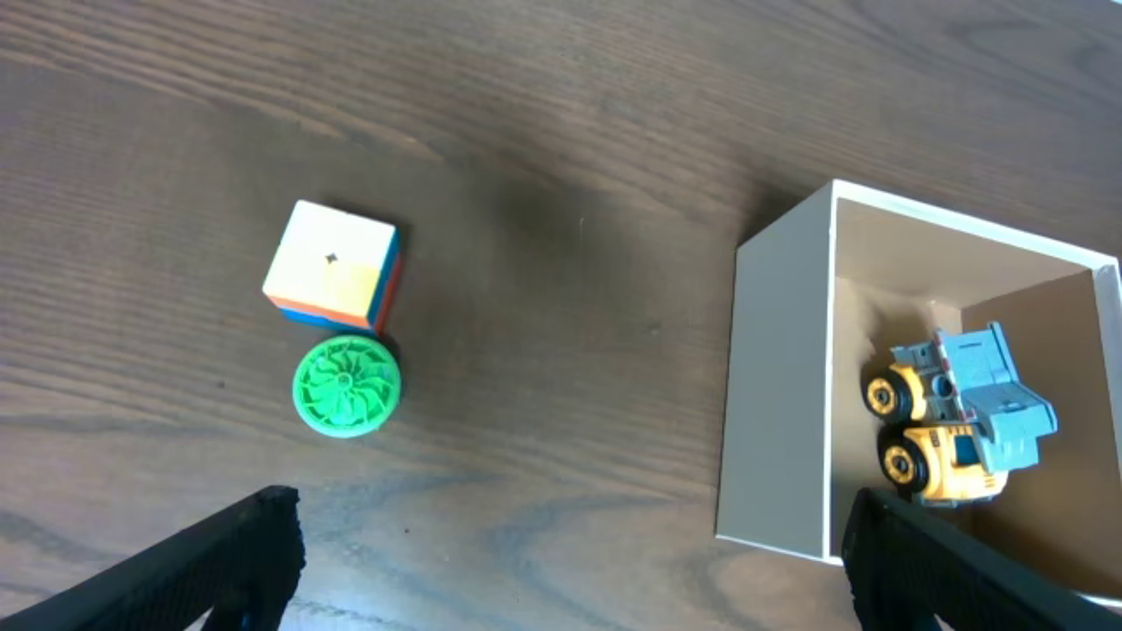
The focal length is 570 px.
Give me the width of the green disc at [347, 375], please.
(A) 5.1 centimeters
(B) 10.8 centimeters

A

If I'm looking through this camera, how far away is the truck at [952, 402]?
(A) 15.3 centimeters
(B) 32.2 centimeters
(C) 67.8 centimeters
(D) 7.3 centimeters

B

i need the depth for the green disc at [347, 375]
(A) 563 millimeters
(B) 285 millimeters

B

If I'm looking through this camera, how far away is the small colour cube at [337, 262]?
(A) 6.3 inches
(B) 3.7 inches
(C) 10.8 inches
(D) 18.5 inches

C

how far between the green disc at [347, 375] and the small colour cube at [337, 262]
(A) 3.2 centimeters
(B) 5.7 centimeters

B

